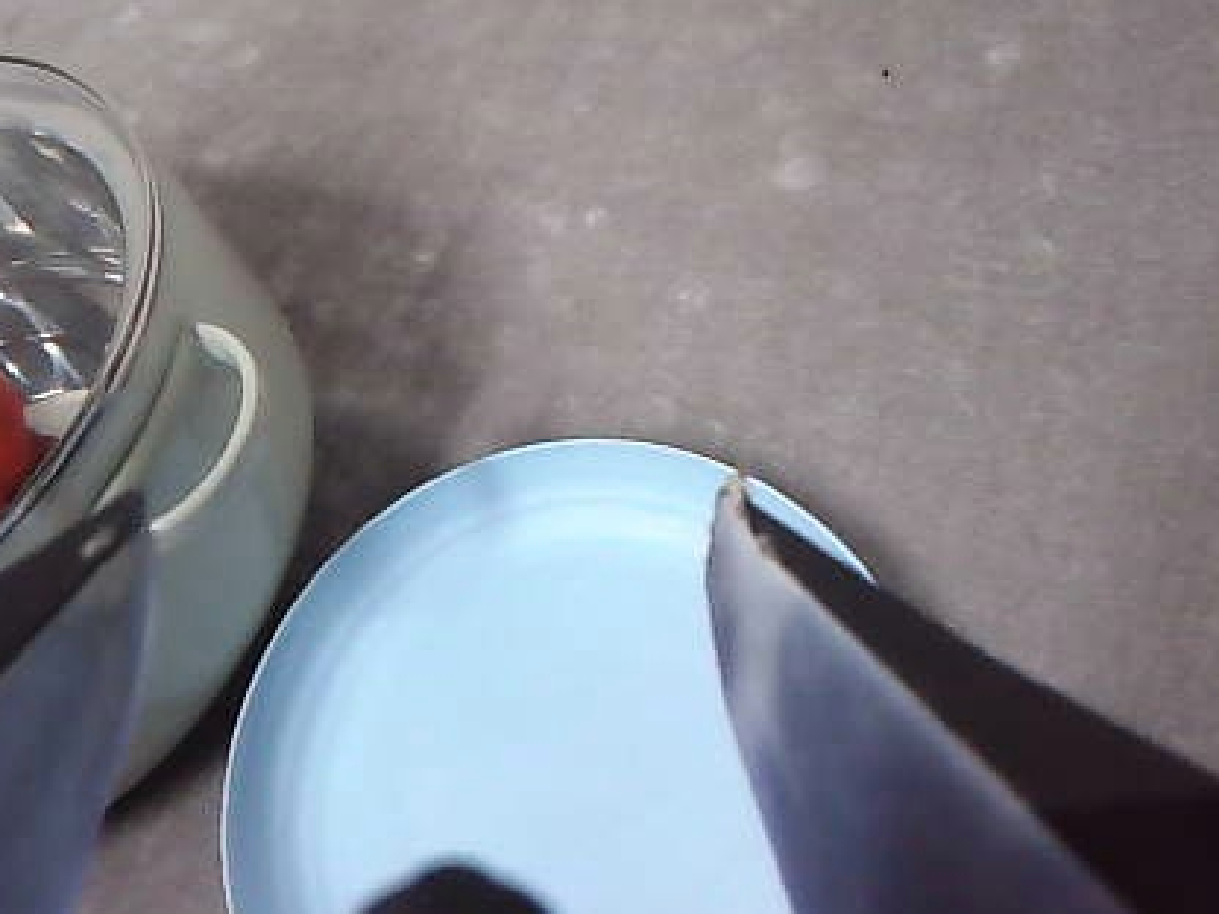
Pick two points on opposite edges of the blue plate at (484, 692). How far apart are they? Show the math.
Real size: about 12.6 cm
Edges: (515, 449), (515, 886)
Size in the image = 886 - 449 = 437 px
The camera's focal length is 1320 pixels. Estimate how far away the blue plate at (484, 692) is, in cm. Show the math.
Depth = focal length * real size / size in the image = 1320 * 12.6 / 437 = 38.1 cm
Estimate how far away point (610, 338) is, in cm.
46.8
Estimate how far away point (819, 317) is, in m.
0.446
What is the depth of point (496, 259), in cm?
50.5
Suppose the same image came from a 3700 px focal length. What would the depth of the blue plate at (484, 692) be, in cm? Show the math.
Depth = focal length * real size / size in the image = 3700 * 12.6 / 437 = 106.7 cm
